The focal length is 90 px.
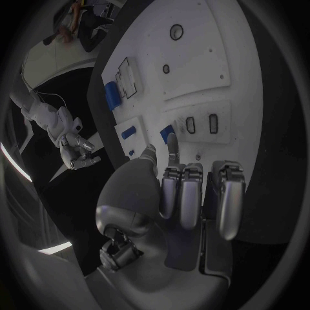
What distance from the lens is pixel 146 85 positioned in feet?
0.520

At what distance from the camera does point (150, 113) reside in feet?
0.615

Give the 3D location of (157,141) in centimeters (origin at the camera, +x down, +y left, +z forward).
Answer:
(-2.6, -0.3, 21.2)

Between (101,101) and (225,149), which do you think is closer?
(225,149)

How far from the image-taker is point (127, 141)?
0.281 m

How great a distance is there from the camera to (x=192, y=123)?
130mm

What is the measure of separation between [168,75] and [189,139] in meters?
0.093

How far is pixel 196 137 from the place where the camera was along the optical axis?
0.138 meters

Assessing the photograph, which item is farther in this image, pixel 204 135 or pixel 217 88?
pixel 204 135

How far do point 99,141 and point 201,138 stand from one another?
5.218 feet

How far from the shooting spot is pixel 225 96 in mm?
88

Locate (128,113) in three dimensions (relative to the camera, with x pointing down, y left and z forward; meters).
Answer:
(-0.096, 0.081, 0.233)

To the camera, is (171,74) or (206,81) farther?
(171,74)

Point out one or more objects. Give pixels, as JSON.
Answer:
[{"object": "small blue peg", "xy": [167, 134]}]

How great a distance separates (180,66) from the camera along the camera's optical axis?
10.0cm

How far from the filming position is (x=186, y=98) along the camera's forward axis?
0.125 metres

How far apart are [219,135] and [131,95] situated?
0.588ft

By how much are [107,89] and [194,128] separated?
23.4 centimetres
